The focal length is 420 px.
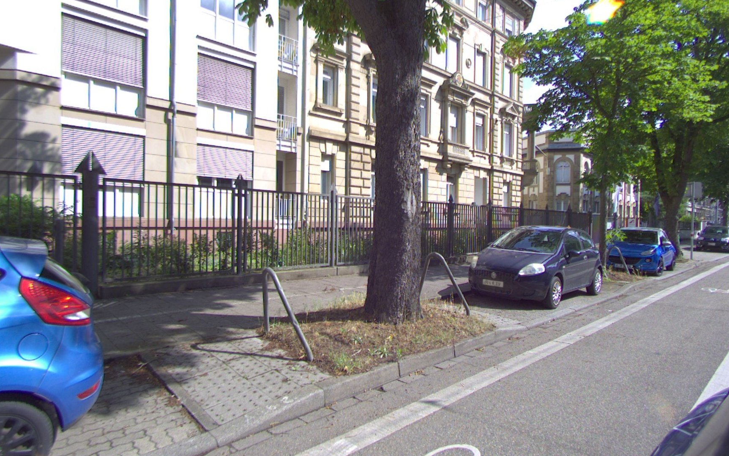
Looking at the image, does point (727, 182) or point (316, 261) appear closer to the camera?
point (316, 261)

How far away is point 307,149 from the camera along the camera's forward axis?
55.8ft

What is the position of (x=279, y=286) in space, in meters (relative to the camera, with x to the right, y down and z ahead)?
(-1.73, 1.13, 8.47)

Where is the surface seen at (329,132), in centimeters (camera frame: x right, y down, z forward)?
(-147, -387, 1760)

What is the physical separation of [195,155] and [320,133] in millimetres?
5306

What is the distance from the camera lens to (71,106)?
11.2 metres

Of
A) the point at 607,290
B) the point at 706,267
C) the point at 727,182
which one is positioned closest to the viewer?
the point at 607,290

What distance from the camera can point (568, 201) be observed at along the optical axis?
3916 cm

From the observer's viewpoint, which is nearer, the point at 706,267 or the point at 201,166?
the point at 201,166

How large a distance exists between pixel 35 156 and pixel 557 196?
3835 centimetres

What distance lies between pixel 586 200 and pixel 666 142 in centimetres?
1908

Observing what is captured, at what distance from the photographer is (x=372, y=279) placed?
5.76 m

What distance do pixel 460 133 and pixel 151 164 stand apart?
17.4 meters

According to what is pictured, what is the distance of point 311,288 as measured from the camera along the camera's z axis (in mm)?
8292

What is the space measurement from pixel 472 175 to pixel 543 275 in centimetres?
1876

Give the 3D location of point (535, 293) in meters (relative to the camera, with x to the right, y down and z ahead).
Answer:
(3.05, 1.13, 7.65)

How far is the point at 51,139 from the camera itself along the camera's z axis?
1099 cm

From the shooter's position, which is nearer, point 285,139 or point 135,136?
point 135,136

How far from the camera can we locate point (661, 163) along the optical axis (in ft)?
60.9

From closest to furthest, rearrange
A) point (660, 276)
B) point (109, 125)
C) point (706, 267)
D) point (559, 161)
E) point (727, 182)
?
point (109, 125) → point (660, 276) → point (706, 267) → point (727, 182) → point (559, 161)

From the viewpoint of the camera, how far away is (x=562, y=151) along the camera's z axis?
126 feet

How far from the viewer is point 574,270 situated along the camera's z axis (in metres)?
8.53

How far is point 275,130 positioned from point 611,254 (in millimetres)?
12068
